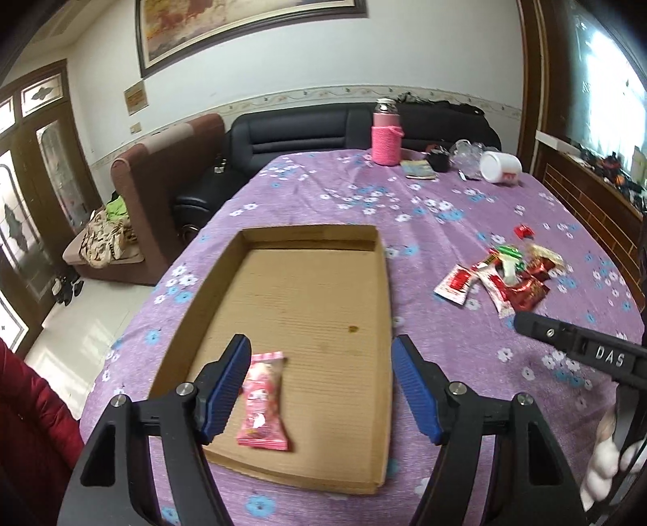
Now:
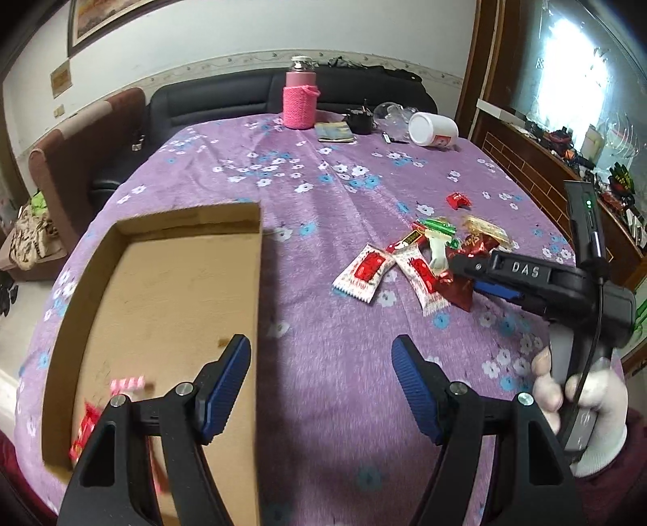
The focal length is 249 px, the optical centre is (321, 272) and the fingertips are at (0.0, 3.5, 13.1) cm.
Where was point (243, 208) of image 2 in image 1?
[363, 229]
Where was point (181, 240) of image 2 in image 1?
[303, 251]
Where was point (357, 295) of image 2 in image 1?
[453, 300]
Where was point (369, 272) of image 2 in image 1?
[460, 283]
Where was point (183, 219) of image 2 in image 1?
[309, 234]
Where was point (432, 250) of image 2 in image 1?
[505, 270]
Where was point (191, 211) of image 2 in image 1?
[318, 227]
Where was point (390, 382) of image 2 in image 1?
[476, 364]
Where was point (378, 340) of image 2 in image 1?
[467, 333]
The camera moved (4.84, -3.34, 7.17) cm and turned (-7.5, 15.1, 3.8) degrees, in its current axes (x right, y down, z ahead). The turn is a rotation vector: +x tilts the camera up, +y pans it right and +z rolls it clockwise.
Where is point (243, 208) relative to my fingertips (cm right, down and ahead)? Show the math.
In image 1: (363, 229)
Lens distortion: too large to triangulate
Depth by eye ≈ 25.5 cm
Right of the camera ≈ -8.5 cm
Down from the camera ≈ -7.0 cm
From the fingertips = (right, down, depth) - fingertips = (-8.5, -7.0, 25.5) - (0.0, 3.5, 13.1) = (-8.5, -10.5, 12.4) cm
Would closing now pinch that exact spot? no
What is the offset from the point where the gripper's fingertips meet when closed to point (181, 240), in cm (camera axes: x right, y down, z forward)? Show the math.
In image 1: (303, 251)
Lens distortion: too large to triangulate
Depth by eye ≈ 26.5 cm
Right of the camera ≈ -16.9 cm
Down from the camera ≈ -3.8 cm
From the fingertips = (right, down, depth) - fingertips = (-16.9, -3.8, 26.5) - (0.0, 3.5, 13.1) = (-16.9, -7.3, 13.4) cm
Would closing now pinch that exact spot? no
